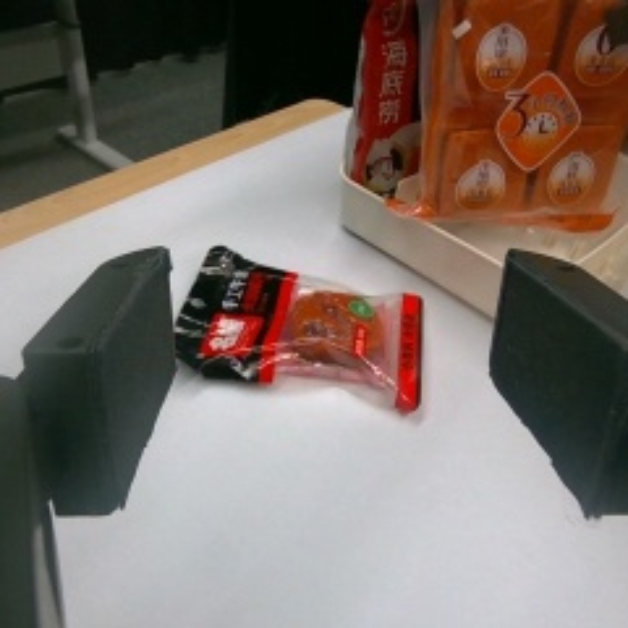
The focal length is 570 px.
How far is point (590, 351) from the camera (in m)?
0.08
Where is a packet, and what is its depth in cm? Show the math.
Position in the image: (268, 323)
Edges: (184, 306), (418, 347)
Size in the image = sqrt((418 - 184)**2 + (347 - 306)**2) = 238 px
Real size ~ 15.3 cm
Distance = focal length * real size / size in the image = 570 * 15.3 / 238 = 36.6 cm
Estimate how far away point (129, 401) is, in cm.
8.4
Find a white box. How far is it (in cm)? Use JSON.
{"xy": [453, 252], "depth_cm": 39.1}
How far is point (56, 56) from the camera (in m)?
1.71
